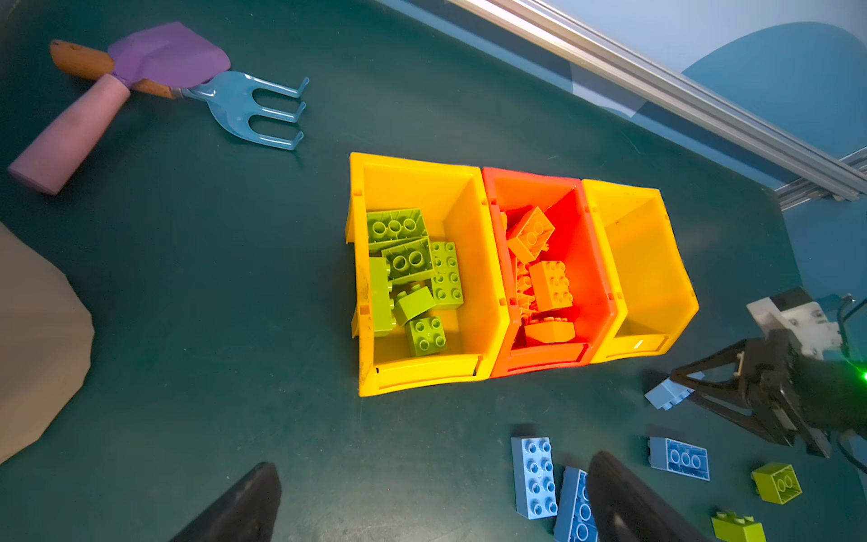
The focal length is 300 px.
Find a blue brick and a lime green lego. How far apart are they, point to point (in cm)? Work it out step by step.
Blue brick: at (531, 450), depth ≈ 28.7 cm
Lime green lego: at (447, 288), depth ≈ 29.8 cm
Gap in the image plane ≈ 16.3 cm
Depth gap = 29.8 − 28.7 = 1.1 cm
Distance = √(gap in the image plane² + depth gap²) = √(16.3² + 1.1²) = 16.3 cm
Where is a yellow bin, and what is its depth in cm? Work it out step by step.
Location: (393, 183)
Edges: (356, 275), (498, 261)
Span in pixels = √((498 − 356)² + (275 − 261)²) = 143 px
Real span ≈ 11.8 cm
Distance = focal length × real span ÷ span in pixels = 300 × 11.8 ÷ 143 = 24.8 cm
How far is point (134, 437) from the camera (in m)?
0.216
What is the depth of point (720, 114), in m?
0.480
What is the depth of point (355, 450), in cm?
25.8
